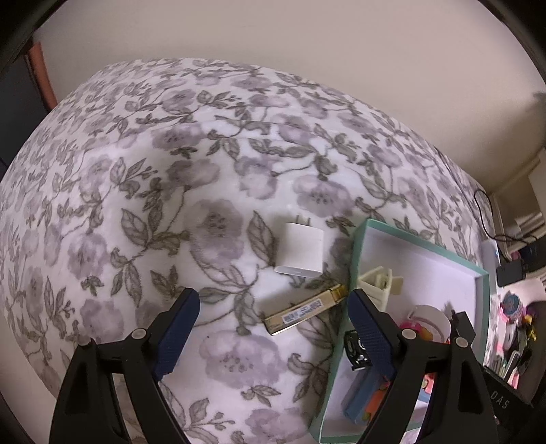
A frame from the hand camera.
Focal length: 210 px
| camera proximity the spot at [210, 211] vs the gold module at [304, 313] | The gold module at [304, 313]. |
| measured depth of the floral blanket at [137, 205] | 8.0 inches. |
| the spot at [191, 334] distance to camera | 6.6 inches. |
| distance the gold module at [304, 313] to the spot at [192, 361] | 4.4 inches. |
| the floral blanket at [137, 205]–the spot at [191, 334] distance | 6.0 inches. |
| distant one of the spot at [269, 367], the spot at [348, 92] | The spot at [348, 92]. |
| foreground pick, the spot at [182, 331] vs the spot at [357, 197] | The spot at [182, 331]. |
